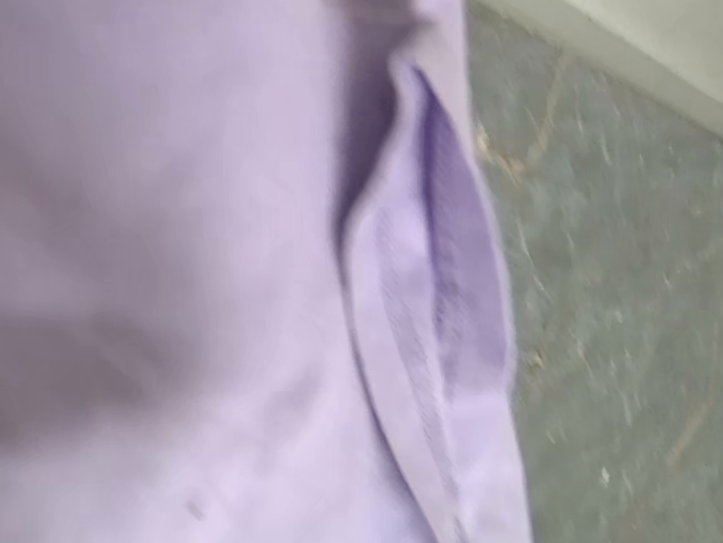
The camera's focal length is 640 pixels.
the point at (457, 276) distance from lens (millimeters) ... 184
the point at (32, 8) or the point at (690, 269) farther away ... point at (690, 269)
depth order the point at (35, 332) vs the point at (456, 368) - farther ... point at (456, 368)
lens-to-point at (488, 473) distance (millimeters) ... 215
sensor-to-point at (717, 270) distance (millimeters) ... 448
